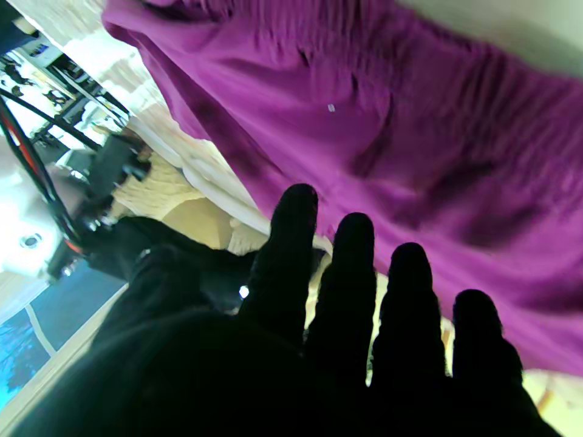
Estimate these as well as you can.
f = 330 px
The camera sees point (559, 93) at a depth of 9 centimetres.
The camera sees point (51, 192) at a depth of 22 centimetres.
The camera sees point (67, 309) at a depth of 88 centimetres.
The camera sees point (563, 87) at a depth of 9 centimetres.
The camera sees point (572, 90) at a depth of 9 centimetres.
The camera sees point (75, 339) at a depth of 82 centimetres.
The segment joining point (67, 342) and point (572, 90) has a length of 100 centimetres.
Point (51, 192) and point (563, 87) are 26 centimetres apart.
